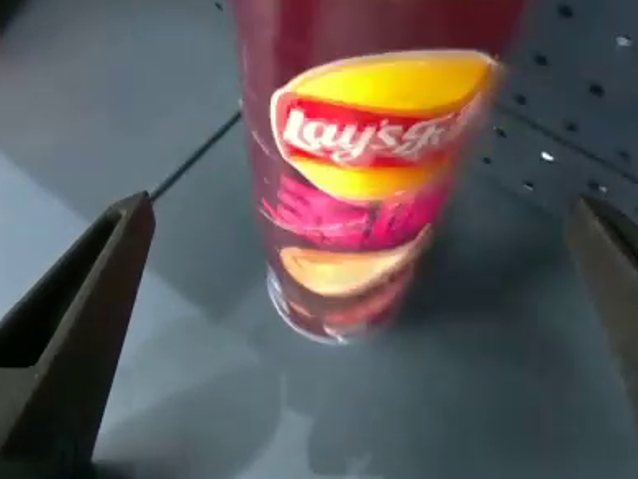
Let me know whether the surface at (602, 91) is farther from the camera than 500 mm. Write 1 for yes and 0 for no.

0

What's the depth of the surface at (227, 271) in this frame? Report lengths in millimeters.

Around 284 mm

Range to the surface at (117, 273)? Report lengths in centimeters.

Around 10.2 cm

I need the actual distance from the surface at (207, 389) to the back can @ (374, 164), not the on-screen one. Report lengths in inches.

Around 6.8 in

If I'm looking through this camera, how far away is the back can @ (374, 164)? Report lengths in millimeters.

Around 122 mm

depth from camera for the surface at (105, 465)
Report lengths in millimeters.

Around 238 mm

